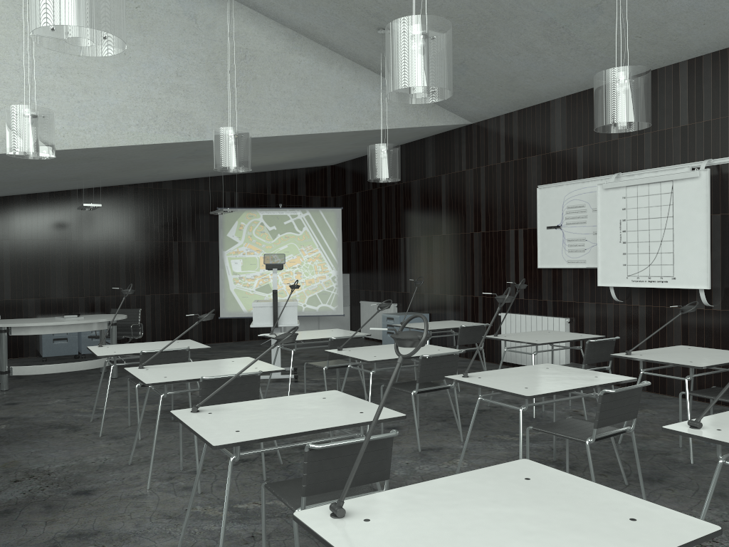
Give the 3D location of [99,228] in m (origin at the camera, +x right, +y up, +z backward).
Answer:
(-4.17, 0.71, -9.93)

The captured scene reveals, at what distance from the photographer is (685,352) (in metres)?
4.74

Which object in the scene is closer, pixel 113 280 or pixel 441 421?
pixel 441 421

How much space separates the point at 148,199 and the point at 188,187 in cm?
70

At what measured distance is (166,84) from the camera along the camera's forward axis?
655 cm

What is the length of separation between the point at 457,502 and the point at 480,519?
0.13 meters

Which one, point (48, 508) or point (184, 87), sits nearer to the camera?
point (48, 508)

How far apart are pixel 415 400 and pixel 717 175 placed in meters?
3.50

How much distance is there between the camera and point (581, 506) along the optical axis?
1.80 m

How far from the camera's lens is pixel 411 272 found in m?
9.93

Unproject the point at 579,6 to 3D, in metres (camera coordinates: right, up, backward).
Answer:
(1.93, 2.40, -5.68)

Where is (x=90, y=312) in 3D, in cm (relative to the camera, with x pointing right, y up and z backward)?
(-428, -61, -987)

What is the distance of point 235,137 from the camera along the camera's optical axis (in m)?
5.77

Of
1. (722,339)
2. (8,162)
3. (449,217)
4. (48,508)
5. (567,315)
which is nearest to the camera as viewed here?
(48,508)

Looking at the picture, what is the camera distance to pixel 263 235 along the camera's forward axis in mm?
10333

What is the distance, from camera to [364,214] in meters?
11.1

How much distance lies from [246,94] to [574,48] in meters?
3.49

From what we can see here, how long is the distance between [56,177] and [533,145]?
19.7 ft

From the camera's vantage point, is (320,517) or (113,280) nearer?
(320,517)

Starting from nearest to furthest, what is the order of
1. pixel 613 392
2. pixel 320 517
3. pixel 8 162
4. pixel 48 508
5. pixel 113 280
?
pixel 320 517 → pixel 613 392 → pixel 48 508 → pixel 8 162 → pixel 113 280

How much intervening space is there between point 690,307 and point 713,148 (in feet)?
6.78

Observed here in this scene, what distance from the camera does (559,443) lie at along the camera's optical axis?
468 centimetres

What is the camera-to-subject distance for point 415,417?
454cm
